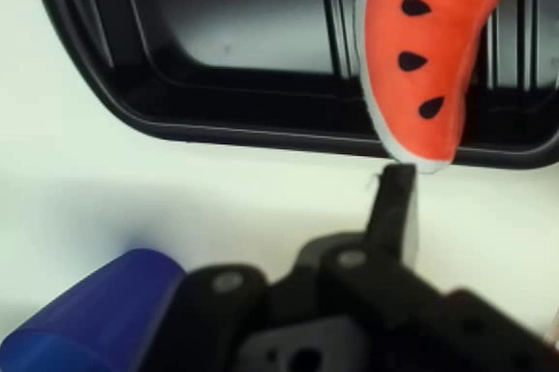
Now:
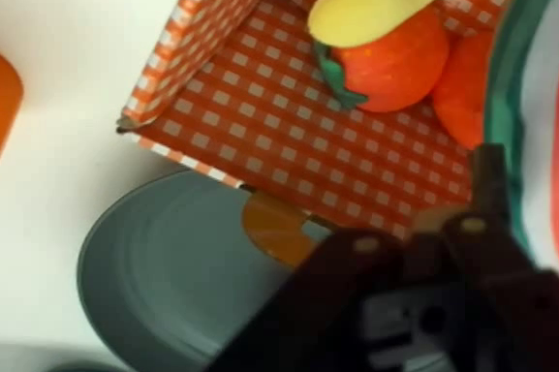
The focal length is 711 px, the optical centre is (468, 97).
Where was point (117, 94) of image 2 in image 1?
hidden
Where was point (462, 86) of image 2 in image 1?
out of view
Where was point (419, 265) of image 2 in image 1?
on the gripper
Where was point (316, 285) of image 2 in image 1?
on the gripper
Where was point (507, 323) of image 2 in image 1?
on the gripper
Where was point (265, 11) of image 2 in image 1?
out of view
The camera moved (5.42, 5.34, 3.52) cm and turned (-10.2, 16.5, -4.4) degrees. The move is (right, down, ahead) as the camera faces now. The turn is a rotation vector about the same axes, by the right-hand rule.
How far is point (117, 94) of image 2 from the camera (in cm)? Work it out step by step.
Match in image 1: hidden, so can't triangulate
Depth by eye ≈ 36.5 cm
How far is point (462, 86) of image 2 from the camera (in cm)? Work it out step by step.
Match in image 1: out of view, so can't triangulate
Depth by eye ≈ 29.4 cm
